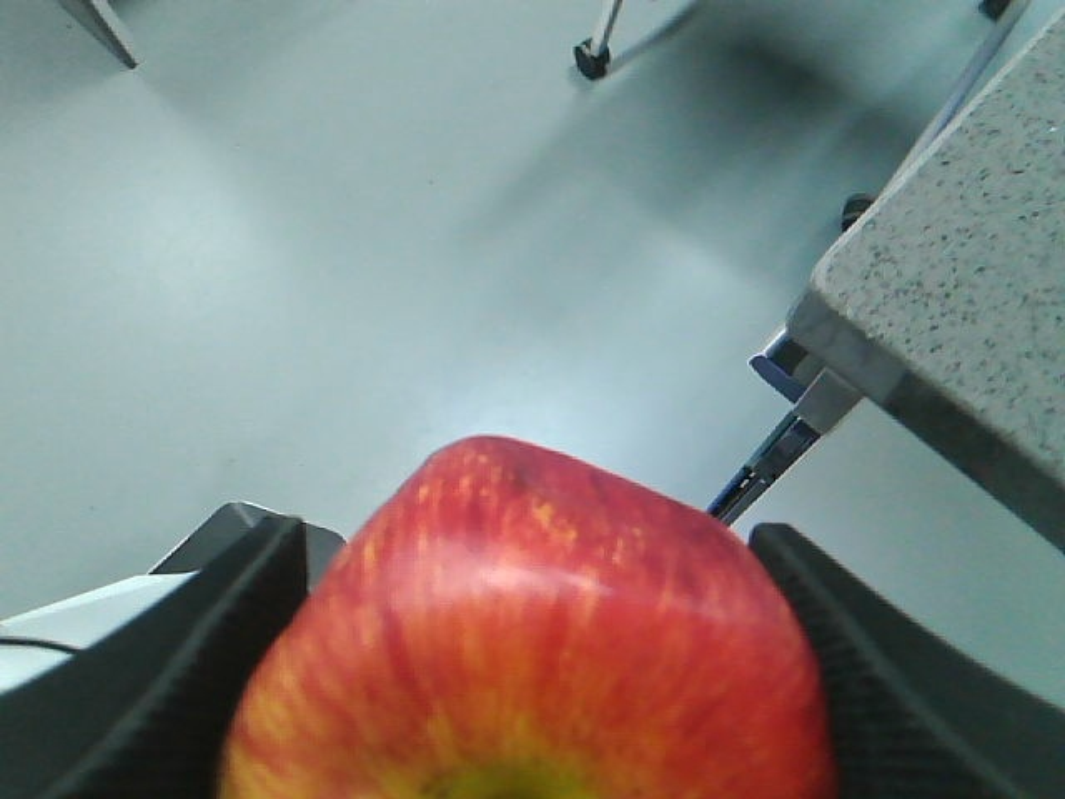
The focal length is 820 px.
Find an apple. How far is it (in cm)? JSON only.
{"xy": [538, 628], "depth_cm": 8.3}
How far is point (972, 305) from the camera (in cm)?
29.3
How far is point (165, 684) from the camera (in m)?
0.076
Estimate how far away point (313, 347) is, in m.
1.212
